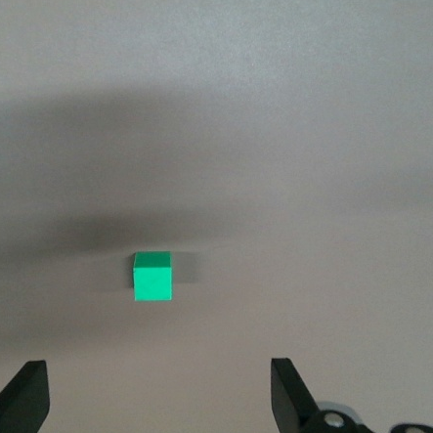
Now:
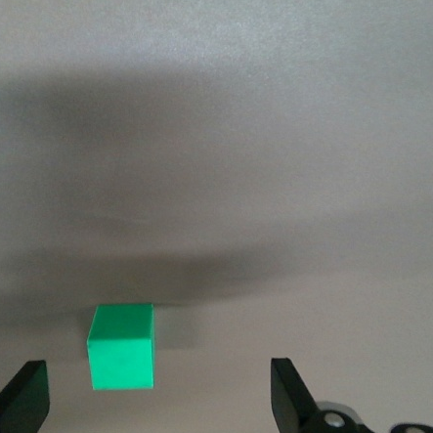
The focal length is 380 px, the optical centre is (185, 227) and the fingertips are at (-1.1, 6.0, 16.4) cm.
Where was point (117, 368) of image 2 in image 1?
[150, 285]
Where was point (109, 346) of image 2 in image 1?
[146, 271]
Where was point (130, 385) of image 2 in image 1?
[156, 298]
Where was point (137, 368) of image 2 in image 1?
[162, 286]
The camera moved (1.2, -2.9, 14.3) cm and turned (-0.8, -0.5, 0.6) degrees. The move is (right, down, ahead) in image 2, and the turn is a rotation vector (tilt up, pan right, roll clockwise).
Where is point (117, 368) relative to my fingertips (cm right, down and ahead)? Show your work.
Same point in image 1: (150, 285)
Lens distortion: small
Corrected for the turn = (150, 285) rotated by (0.8, 0.5, -0.6) degrees = (154, 280)
Disparity in y = 280 - 368 = -88 px
Pixels from centre = 280 - 227 = 53 px
Depth = (focal length × move down - pixels from centre × move ahead) / disparity = (380 × (-2.9) - 53 × 14.3) / (-88) = (-1102 - 757.9) / (-88) = -1859.9 / (-88) = 21.1 cm
Right of the camera = (x - centre x) × depth / focal length = (117 - 185) × 21.1 / 380 = -3.8 cm
Down from the camera = (y - centre y) × depth / focal length = (368 - 227) × 21.1 / 380 = 7.8 cm
From the fingertips = (right, down, depth) - fingertips = (-3.8, 7.8, 21.1) - (-1.1, 6.0, 16.4) = (-2.7, 1.8, 4.7) cm
Would closing now pinch that exact spot? no
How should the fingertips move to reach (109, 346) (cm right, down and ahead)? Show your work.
Same point in image 1: (146, 271)
Lens distortion: small
Corrected for the turn = (146, 271) rotated by (0.8, 0.5, -0.6) degrees = (150, 266)
Disparity in y = 266 - 346 = -80 px
Pixels from centre = 266 - 227 = 39 px
Depth = (focal length × move down - pixels from centre × move ahead) / disparity = (380 × (-2.9) - 39 × 14.3) / (-80) = (-1102 - 557.7) / (-80) = -1659.7 / (-80) = 20.7 cm
Right of the camera = (x - centre x) × depth / focal length = (109 - 185) × 20.7 / 380 = -4.1 cm
Down from the camera = (y - centre y) × depth / focal length = (346 - 227) × 20.7 / 380 = 6.5 cm
From the fingertips = (right, down, depth) - fingertips = (-4.1, 6.5, 20.7) - (-1.1, 6.0, 16.4) = (-3.0, 0.5, 4.3) cm
Would closing now pinch that exact spot? no
